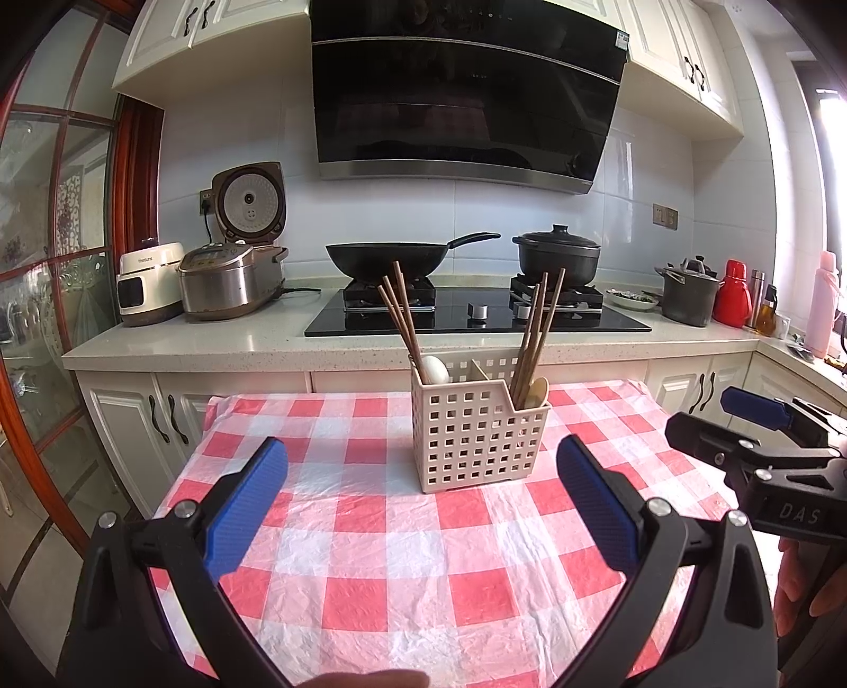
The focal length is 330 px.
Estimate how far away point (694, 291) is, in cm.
70.8
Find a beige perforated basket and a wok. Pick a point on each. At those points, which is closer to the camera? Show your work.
Beige perforated basket: at (471, 438), depth ~ 33.7 cm
Wok: at (366, 263), depth ~ 71.4 cm
Depths: 33.7 < 71.4
Closer: beige perforated basket
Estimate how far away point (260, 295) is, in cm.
78.6
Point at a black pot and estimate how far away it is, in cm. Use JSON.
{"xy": [545, 252], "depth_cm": 75.5}
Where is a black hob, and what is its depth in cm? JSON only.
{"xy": [333, 321], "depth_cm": 66.8}
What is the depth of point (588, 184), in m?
0.932
